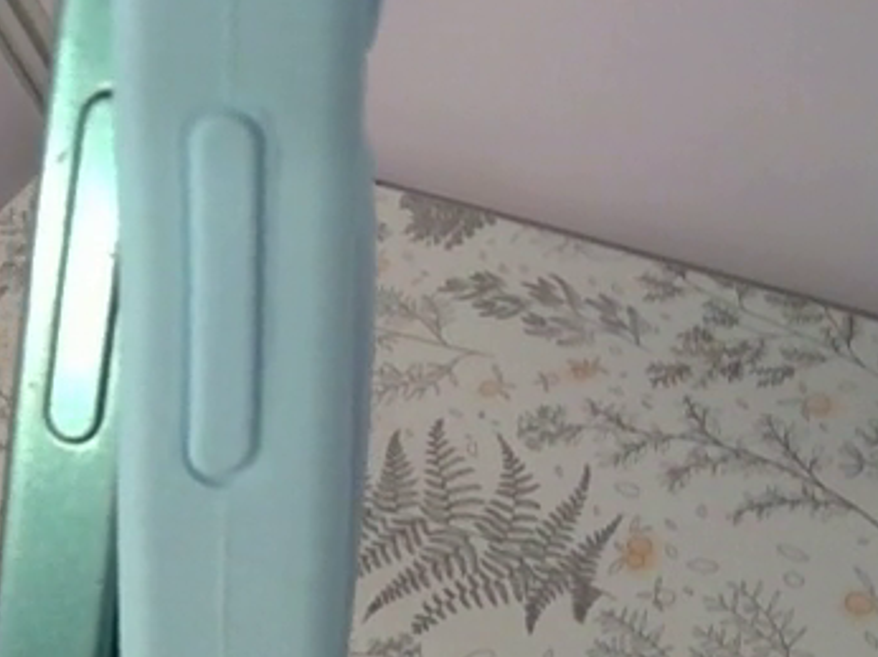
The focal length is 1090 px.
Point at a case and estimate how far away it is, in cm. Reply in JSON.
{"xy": [244, 292], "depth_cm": 5.4}
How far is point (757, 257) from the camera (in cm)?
47.8
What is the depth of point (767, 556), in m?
0.403
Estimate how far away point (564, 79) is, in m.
0.470
